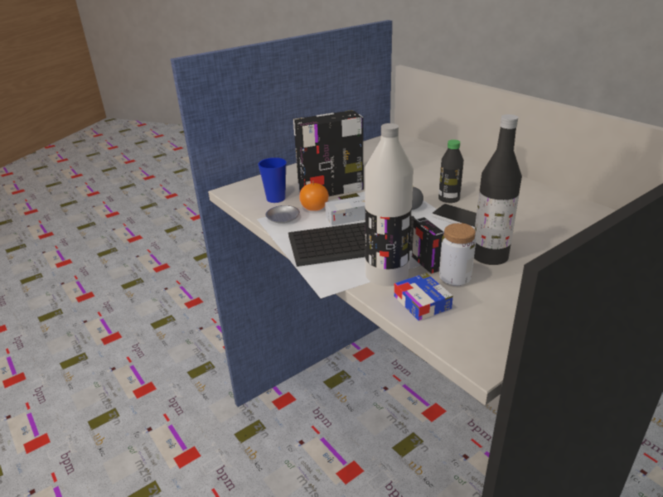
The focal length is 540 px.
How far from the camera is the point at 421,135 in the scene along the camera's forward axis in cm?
172.7

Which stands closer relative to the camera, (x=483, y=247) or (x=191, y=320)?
(x=483, y=247)

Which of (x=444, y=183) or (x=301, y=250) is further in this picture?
(x=444, y=183)

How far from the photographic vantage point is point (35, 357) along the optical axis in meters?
2.231

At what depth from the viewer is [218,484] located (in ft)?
5.569

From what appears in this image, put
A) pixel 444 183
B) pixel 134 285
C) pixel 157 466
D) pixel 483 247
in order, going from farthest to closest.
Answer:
pixel 134 285, pixel 157 466, pixel 444 183, pixel 483 247

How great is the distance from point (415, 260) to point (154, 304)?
5.640ft

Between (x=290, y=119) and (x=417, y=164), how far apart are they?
39.8 centimetres

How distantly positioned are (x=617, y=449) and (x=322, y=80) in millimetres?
1272

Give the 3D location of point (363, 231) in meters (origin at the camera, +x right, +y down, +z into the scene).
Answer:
(0.072, -0.038, 1.214)

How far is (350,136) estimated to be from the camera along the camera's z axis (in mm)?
1344

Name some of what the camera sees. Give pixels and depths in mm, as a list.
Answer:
- jar (457, 253): 1009 mm
- box (423, 296): 977 mm

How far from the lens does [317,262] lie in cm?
113.5

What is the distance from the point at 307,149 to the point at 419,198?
298 millimetres

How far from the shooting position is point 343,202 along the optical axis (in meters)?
1.289

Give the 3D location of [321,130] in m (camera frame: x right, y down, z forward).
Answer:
(-0.025, -0.287, 1.308)

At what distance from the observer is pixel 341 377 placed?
81.61 inches

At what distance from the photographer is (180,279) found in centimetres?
267.7
